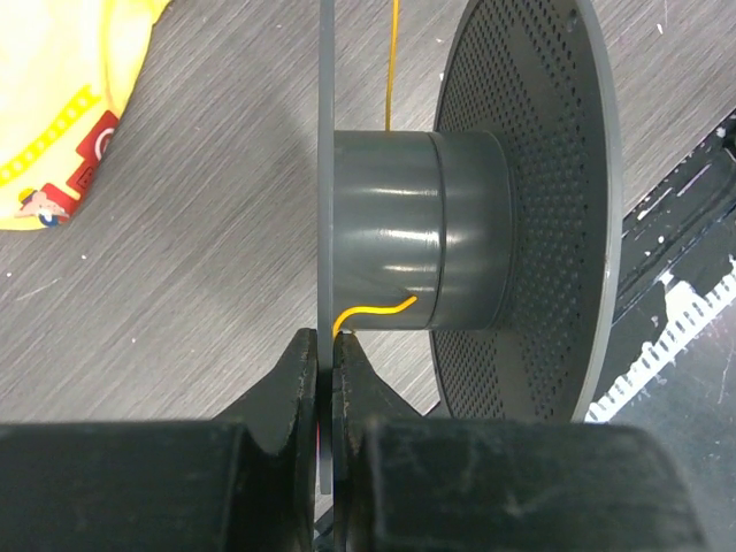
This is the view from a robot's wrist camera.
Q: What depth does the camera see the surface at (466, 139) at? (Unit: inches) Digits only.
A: 7.1
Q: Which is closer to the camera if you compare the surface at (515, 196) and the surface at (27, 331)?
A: surface at (515, 196)
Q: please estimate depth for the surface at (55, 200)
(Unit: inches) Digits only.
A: 12.4
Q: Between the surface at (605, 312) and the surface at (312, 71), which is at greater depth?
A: surface at (312, 71)
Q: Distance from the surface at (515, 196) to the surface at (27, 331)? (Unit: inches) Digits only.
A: 14.5
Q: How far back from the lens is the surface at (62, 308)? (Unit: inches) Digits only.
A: 14.2
